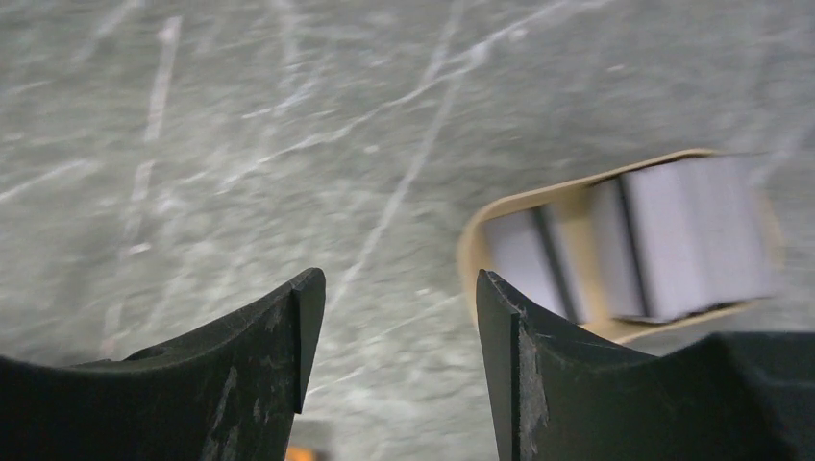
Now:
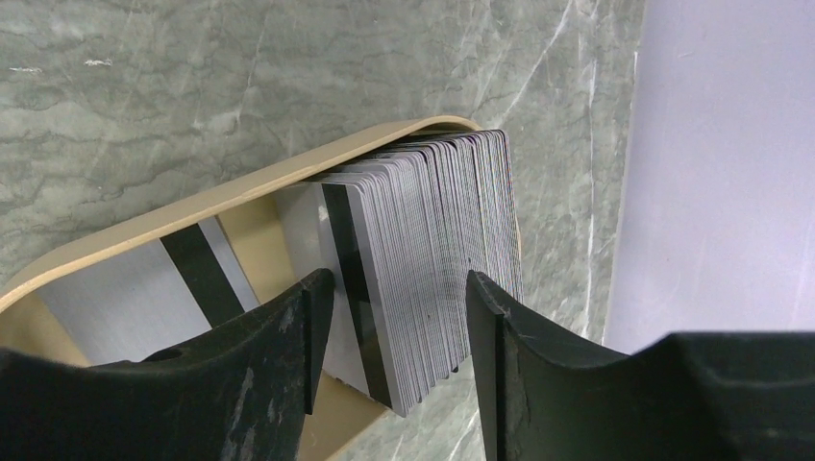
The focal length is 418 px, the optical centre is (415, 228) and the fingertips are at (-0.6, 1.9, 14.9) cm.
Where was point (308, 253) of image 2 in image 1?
[609, 232]
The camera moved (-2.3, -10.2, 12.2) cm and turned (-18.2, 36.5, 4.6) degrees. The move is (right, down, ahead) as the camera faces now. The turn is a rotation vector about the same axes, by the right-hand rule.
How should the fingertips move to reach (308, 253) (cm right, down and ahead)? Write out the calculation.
Match in image 1: (609, 232)
Lens distortion: small
Without the rotation = (609, 232) rotated by (18.2, -36.5, -4.6) degrees = (324, 91)
Parallax in y = 91 - 253 = -162 px
Pixels from centre = 91 - 228 = -137 px
Depth = (focal length × move down - pixels from centre × move ahead) / parallax = (418 × (-10.2) - (-137) × 12.2) / (-162) = (-4263.6 - (-1671.4)) / (-162) = -2592.2 / (-162) = 16.0 cm
Right of the camera = (x - centre x) × depth / focal length = (308 - 415) × 16.0 / 418 = -4.1 cm
Down from the camera = (y - centre y) × depth / focal length = (253 - 228) × 16.0 / 418 = 1.0 cm
From the fingertips = (right, down, depth) - fingertips = (-4.1, 1.0, 16.0) - (-0.6, 1.9, 14.9) = (-3.5, -0.9, 1.1) cm
Is that point where the fingertips would close? maybe
